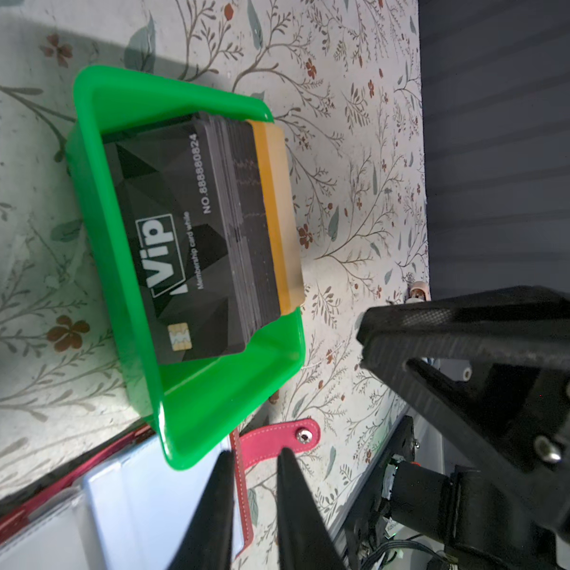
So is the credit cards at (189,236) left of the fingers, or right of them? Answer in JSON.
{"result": "left"}
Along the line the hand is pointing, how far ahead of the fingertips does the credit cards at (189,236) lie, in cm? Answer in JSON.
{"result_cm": 5.9}
